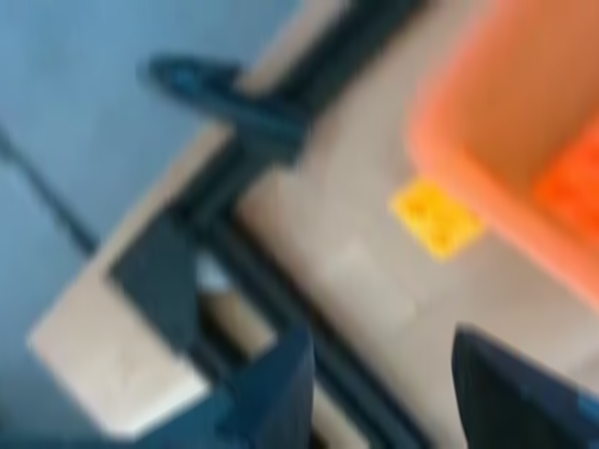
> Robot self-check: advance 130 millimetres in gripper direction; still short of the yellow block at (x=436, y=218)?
no
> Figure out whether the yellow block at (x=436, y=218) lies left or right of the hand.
right
